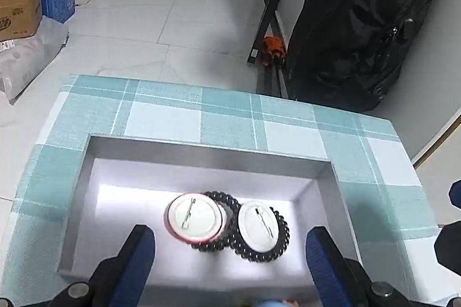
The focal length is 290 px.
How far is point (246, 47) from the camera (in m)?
1.244
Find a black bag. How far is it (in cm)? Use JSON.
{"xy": [359, 22], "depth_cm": 40.3}
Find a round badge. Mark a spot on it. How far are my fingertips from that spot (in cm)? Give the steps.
Where the fingertips would meet: at (227, 236), depth ≈ 13.1 cm
Round badge: at (195, 218), depth ≈ 21.6 cm
Ahead = object depth − fingertip depth = 21.6 − 13.1 = 8.5 cm
Right of the fingertips ≈ -2.4 cm
Down from the fingertips ≈ 0.9 cm
Total distance = √(ahead² + right² + down²) = √(8.5² + (-2.4)² + 0.9²) = 8.9 cm
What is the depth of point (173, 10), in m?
1.329
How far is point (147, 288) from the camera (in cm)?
13.5
